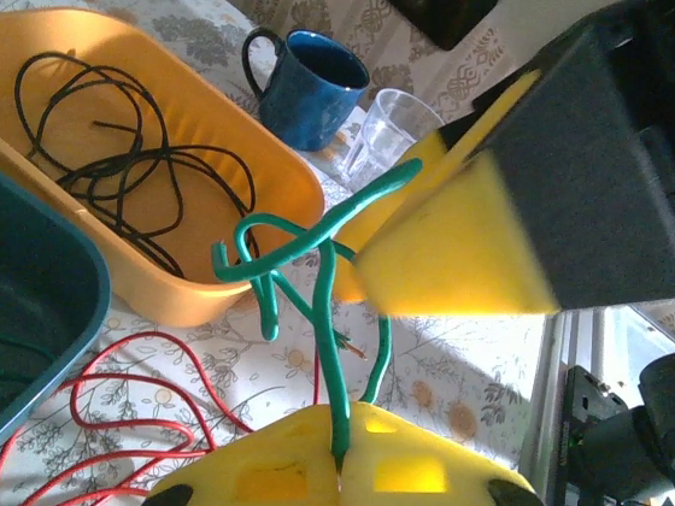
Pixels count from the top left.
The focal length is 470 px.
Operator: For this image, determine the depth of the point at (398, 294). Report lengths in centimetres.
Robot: About 10.2 centimetres from the camera.
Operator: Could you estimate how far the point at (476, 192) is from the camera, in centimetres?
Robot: About 8.9 centimetres.
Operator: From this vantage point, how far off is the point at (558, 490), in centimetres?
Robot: The depth is 35.8 centimetres.
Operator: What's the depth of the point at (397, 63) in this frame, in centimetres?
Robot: It's about 61.2 centimetres away.
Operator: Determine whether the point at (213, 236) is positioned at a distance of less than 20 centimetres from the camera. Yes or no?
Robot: No.
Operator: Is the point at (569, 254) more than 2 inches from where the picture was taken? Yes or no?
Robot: Yes.
